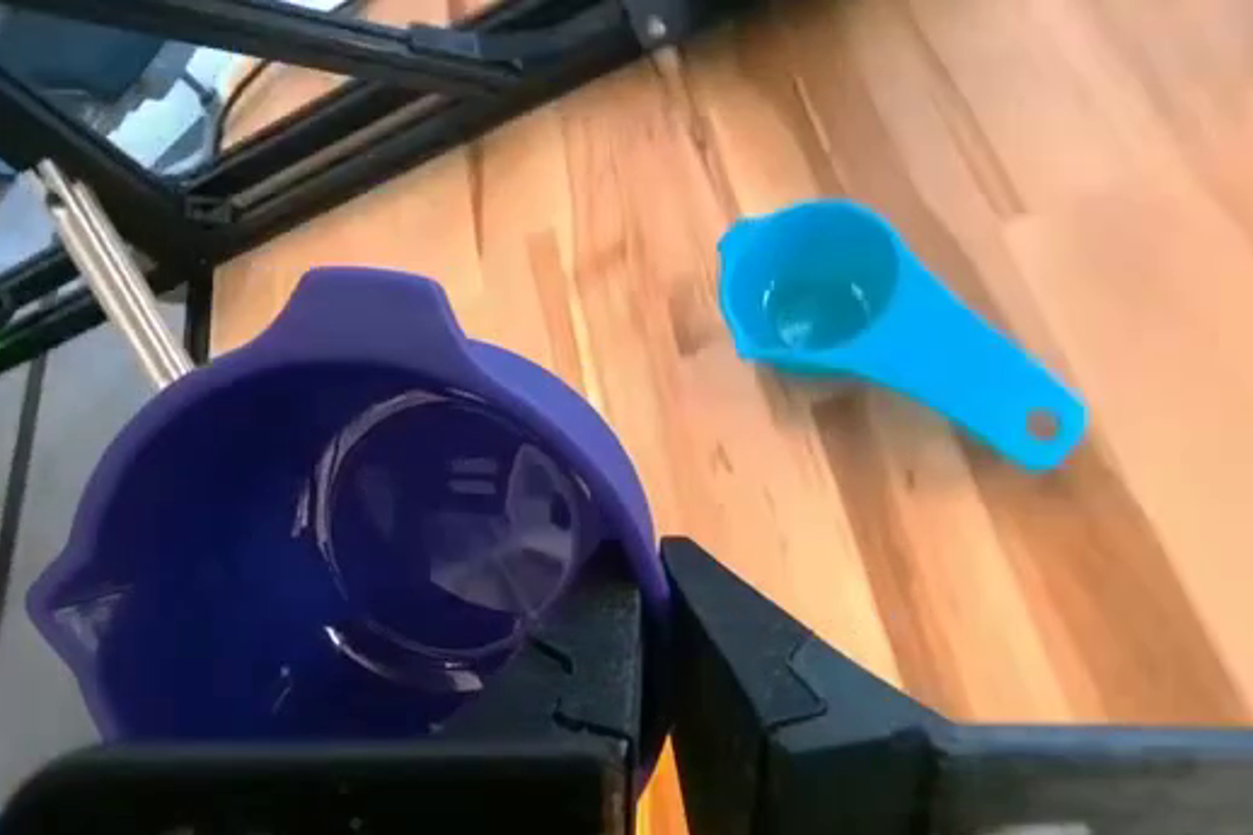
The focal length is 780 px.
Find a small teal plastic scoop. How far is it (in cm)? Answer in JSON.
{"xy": [838, 306], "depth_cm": 30.9}
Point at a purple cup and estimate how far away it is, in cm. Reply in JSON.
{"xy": [364, 487], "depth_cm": 13.1}
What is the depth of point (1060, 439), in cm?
24.7
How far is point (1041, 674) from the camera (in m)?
0.242
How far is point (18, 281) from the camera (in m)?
0.550
